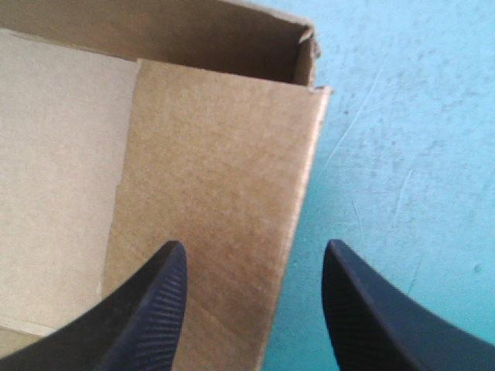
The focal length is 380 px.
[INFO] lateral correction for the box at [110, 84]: left
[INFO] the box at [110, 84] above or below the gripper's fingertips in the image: above
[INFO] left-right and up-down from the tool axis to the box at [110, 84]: left by 0.08 m; up by 0.04 m
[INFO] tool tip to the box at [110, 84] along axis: 0.12 m
